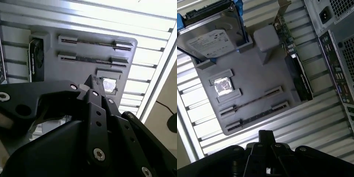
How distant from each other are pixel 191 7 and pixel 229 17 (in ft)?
0.66

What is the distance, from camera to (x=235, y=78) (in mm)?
325

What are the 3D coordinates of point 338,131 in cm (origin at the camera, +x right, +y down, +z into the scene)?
(17.1, 10.2, 34.9)

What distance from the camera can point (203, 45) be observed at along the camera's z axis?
232mm

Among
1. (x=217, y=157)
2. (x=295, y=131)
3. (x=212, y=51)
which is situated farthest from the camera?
(x=295, y=131)

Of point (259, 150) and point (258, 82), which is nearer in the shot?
point (259, 150)

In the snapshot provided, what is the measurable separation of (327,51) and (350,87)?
0.09 meters

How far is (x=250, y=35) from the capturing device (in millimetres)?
328

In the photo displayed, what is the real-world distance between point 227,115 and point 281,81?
0.470 feet

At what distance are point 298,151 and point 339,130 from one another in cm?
28.7

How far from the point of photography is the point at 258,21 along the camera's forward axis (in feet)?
1.10

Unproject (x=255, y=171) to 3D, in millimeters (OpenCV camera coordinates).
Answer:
(-5, 45, 77)

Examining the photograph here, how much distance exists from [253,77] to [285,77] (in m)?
0.07

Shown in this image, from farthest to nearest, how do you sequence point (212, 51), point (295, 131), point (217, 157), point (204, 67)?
point (295, 131) → point (204, 67) → point (212, 51) → point (217, 157)

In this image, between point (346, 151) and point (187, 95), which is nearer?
point (187, 95)

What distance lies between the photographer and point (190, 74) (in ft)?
1.07

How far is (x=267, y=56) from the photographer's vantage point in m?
0.24

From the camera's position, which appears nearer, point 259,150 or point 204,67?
point 259,150

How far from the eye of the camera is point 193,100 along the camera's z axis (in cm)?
32.6

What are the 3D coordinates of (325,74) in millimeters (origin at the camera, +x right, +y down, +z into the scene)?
(137, -32, 346)

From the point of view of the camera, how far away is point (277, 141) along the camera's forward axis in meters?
0.34

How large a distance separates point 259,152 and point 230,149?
0.02 meters

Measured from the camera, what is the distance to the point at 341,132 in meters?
0.35
